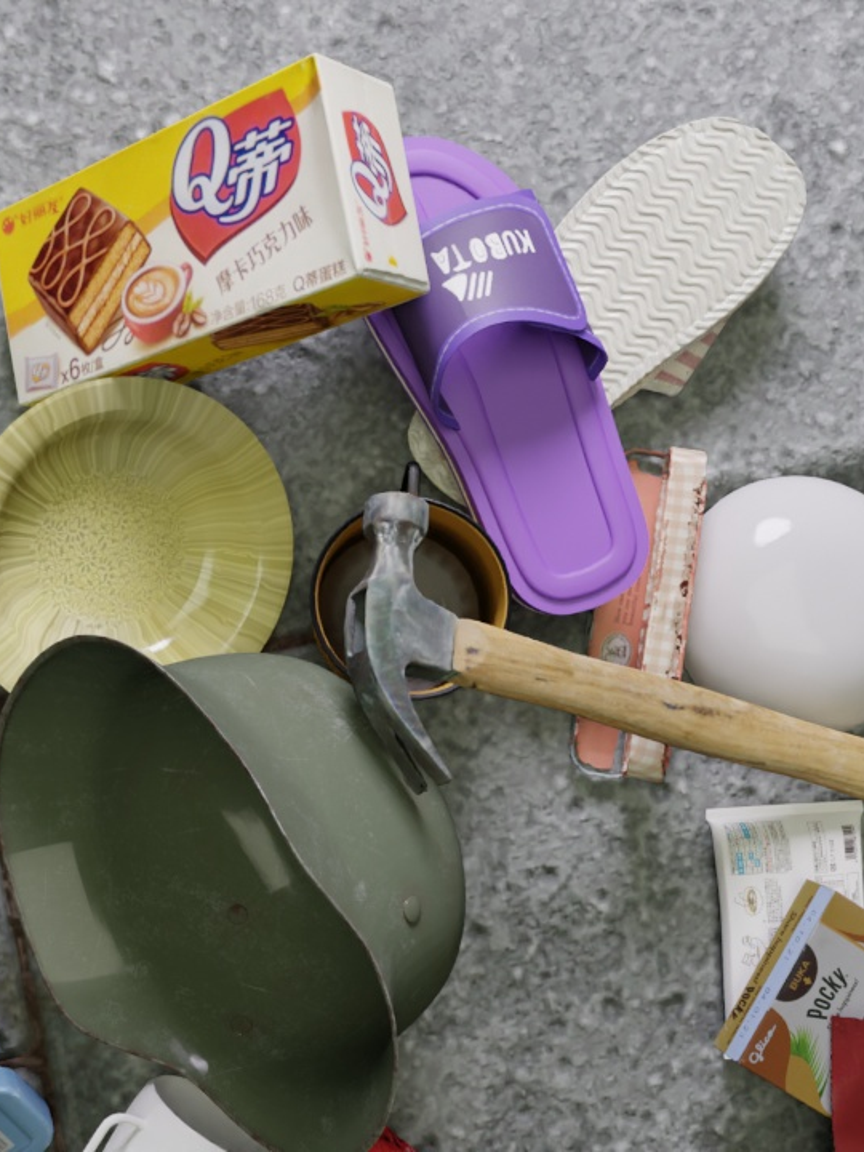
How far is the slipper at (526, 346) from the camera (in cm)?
74.4
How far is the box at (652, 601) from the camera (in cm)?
80.2
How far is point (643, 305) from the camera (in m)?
0.79
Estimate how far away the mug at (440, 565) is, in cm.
77.6
